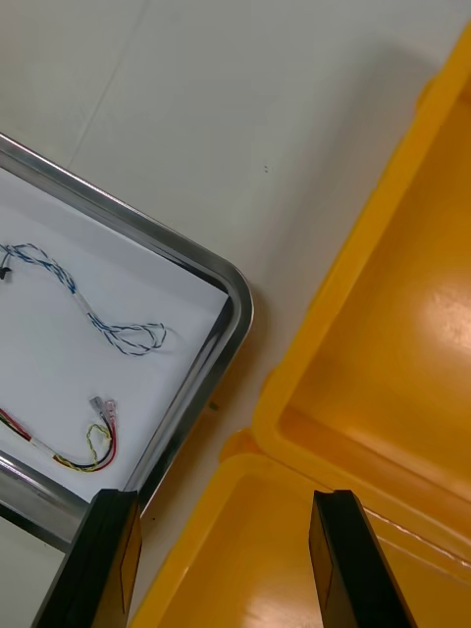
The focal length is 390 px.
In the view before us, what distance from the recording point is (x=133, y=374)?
1.027ft

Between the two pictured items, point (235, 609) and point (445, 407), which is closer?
point (445, 407)

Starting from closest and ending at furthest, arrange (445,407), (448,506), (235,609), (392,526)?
(392,526), (448,506), (445,407), (235,609)

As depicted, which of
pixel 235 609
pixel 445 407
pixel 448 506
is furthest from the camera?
pixel 235 609

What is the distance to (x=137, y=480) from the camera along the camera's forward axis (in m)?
0.309

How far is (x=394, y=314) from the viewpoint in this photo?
0.300 meters

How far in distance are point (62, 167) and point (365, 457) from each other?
311mm

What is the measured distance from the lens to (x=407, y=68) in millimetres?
285

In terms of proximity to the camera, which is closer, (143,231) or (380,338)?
(143,231)

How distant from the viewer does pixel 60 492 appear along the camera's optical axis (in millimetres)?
322

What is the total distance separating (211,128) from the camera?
0.297m

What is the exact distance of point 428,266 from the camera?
29.6 cm

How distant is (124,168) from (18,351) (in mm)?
172

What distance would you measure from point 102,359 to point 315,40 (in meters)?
0.296

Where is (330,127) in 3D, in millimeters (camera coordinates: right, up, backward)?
(78, 142, -292)

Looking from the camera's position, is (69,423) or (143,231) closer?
(143,231)

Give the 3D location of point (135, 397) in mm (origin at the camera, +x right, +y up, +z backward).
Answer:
(-74, -68, -314)

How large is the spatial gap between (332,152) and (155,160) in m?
0.136

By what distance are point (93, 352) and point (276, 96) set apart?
0.246 metres

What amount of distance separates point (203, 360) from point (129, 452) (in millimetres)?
102

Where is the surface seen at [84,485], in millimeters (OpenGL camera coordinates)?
(-120, -144, -323)

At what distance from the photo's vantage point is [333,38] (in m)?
0.287

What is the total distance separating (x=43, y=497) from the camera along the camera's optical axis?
0.311 metres
